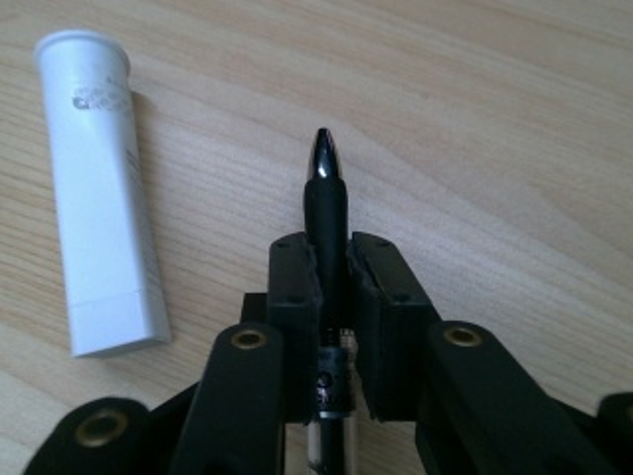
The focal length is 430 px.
Query: Which of these two is further from the camera: the table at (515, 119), the black pen?
Result: table
Query: Verify: width of the white tube > 1.5 inches? (Y/N)
Result: N
